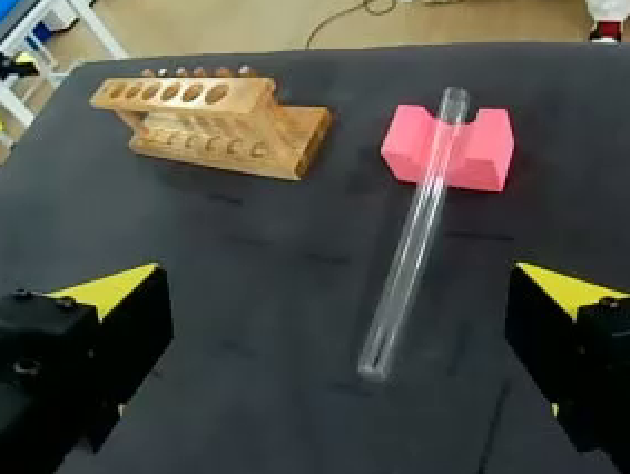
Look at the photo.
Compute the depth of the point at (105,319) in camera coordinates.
about 8.5 cm

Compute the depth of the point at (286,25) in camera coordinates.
about 192.8 cm

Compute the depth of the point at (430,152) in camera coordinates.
about 30.2 cm

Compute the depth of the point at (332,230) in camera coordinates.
about 34.7 cm

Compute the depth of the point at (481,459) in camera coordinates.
about 23.0 cm

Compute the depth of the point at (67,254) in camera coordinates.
about 47.2 cm

